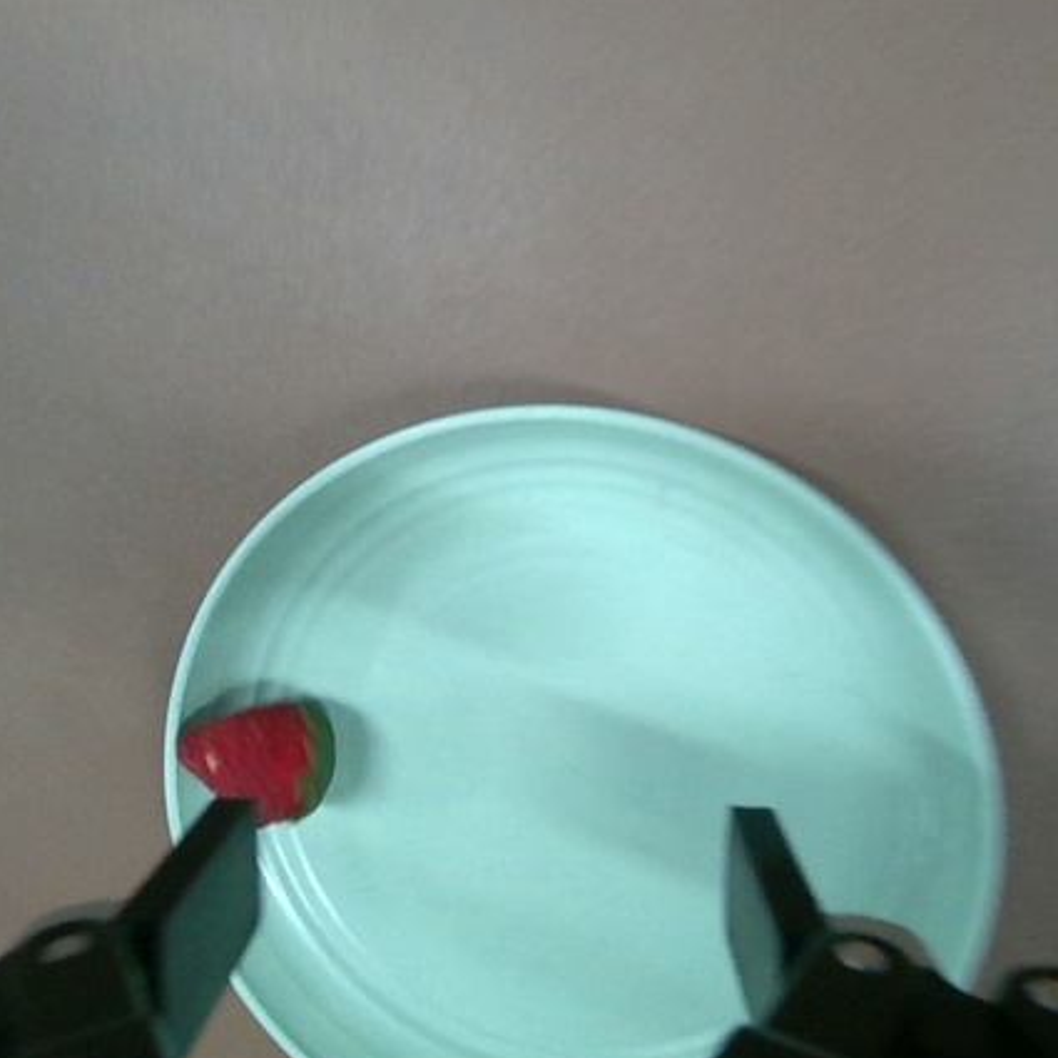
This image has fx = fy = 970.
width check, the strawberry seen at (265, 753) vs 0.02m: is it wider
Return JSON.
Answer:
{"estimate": true}
